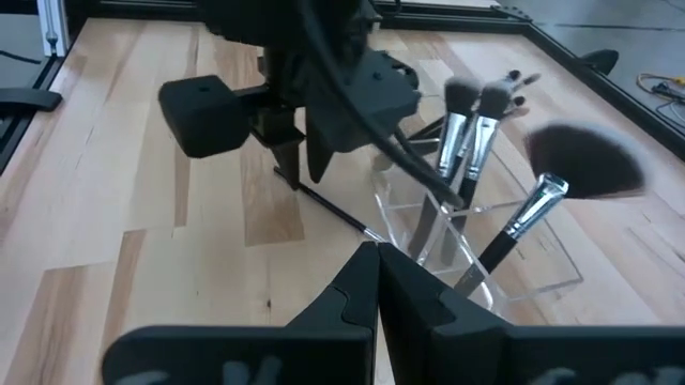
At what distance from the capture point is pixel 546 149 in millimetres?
210

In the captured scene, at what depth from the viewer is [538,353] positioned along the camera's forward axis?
1.43 inches

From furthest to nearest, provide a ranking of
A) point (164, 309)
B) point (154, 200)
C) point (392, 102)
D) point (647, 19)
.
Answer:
point (647, 19)
point (154, 200)
point (164, 309)
point (392, 102)

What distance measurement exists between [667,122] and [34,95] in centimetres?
72.9

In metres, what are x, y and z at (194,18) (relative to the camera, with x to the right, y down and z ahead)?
(-0.215, -0.252, 0.495)

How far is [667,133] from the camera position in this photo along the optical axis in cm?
44.5

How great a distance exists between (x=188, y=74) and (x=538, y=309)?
16.62 inches

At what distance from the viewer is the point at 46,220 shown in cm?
25.0

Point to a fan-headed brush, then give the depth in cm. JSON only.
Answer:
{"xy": [583, 160], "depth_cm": 19.3}

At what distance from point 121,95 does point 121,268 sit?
0.214m

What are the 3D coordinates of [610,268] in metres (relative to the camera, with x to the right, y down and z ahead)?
(0.228, 0.064, 0.295)

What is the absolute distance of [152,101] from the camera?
361mm

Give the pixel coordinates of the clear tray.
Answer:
(503,268)

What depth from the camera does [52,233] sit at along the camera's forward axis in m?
0.244

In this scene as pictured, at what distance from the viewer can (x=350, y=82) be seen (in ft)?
0.608

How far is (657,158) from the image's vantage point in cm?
42.4

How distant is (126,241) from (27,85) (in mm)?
238

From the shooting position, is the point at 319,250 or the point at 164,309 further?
the point at 319,250

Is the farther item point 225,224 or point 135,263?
point 225,224
